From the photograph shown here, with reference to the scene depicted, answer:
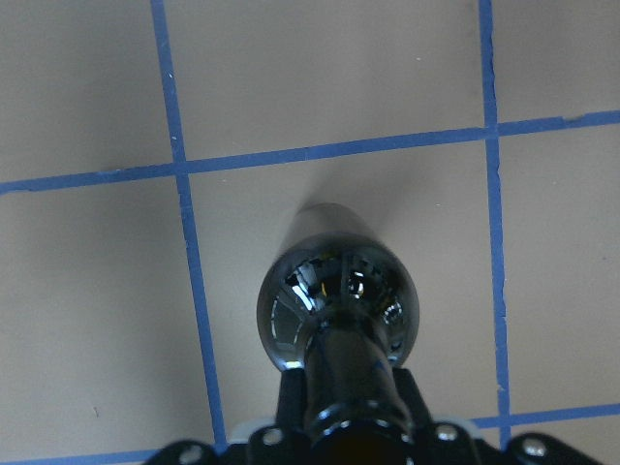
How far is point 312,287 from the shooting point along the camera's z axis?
0.598ft

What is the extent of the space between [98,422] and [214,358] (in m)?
0.12

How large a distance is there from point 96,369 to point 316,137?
10.51 inches

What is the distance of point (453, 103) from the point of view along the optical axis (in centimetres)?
34.0

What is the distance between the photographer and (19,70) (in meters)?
0.34

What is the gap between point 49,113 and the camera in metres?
0.35

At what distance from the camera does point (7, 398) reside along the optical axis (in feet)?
1.25

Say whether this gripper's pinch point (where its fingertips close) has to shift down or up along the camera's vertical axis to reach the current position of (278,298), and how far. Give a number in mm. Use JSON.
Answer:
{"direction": "up", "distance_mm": 31}

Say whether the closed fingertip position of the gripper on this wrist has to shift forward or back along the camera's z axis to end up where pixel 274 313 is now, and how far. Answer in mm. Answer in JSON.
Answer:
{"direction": "forward", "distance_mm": 30}

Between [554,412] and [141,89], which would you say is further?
[554,412]

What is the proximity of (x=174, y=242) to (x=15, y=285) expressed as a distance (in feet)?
0.46

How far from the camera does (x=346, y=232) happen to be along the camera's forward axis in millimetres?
207

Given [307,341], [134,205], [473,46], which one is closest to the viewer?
[307,341]

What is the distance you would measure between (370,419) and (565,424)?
0.35 meters

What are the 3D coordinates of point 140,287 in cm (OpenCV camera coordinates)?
(-14.3, 4.7, 36.5)

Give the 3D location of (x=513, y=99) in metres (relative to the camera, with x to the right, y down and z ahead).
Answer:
(0.150, -0.099, 0.339)

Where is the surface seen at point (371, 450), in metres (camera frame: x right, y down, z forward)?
(0.013, 0.053, 0.106)

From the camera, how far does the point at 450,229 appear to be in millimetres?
354

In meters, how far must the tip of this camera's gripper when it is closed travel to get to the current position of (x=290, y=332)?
0.04

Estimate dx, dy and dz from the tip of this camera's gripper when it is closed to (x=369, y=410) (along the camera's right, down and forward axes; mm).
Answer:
(2, -15, -49)

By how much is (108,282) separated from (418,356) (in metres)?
0.26

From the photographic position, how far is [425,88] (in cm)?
33.9

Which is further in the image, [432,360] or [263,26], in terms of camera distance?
[432,360]

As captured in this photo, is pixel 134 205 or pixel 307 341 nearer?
pixel 307 341

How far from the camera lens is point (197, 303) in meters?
0.37

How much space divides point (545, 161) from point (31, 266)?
419mm

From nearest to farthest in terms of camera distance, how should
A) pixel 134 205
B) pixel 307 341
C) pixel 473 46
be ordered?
pixel 307 341
pixel 473 46
pixel 134 205
